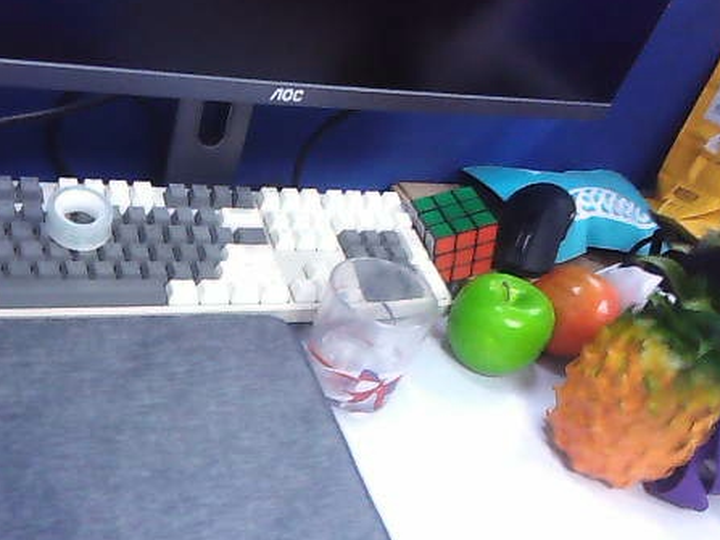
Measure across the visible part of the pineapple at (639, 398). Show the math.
Actual size ≈ 15.8 cm
Edges: (588, 474), (718, 284)
Size in pixels = sqrt((718 - 588)^2 + (474 - 284)^2) = 230 px
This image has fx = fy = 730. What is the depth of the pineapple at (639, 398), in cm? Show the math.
Distance from the camera = focal length * actual size / size in pixels = 730 * 15.8 / 230 = 50.1 cm
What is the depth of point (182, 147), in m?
0.592
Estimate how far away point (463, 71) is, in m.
0.526
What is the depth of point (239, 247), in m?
0.570
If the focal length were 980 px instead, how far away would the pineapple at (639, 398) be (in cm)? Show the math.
Distance from the camera = focal length * actual size / size in pixels = 980 * 15.8 / 230 = 67.3 cm
